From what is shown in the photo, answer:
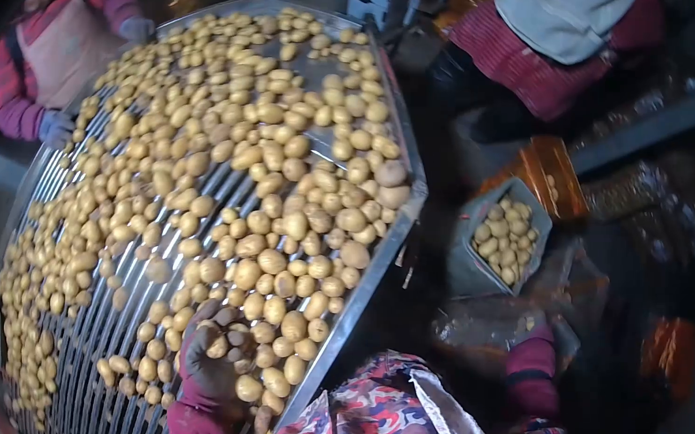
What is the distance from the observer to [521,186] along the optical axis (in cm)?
70.6

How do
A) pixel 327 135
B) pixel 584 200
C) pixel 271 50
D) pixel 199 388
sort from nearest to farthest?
pixel 199 388 → pixel 327 135 → pixel 271 50 → pixel 584 200

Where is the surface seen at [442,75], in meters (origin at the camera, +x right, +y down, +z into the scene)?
(0.353, -0.577, 1.000)

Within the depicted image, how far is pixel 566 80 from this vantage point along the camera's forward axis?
61.4 cm

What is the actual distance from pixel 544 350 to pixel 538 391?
146 mm

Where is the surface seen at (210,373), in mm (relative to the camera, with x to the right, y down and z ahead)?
(-201, 211, 334)

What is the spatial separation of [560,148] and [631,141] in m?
0.654

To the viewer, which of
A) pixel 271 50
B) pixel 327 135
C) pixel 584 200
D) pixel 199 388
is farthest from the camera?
pixel 584 200

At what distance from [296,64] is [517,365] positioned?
81.5cm

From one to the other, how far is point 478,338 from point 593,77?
3.193 ft

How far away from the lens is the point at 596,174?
1.256 metres

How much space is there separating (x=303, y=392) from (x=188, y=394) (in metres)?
0.178

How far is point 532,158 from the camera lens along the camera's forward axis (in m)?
0.780

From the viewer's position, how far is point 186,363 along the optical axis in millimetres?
315

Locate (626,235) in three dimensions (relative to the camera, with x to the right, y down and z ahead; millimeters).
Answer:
(1582, 2, 1072)

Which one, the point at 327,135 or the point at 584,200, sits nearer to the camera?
the point at 327,135

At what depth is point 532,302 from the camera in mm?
850

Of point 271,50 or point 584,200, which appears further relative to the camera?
point 584,200

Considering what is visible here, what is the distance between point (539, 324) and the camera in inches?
19.72

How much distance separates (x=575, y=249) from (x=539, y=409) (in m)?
0.649

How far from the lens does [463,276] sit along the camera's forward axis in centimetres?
76.2

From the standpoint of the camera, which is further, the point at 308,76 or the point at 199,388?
the point at 308,76

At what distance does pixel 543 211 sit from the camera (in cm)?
69.3
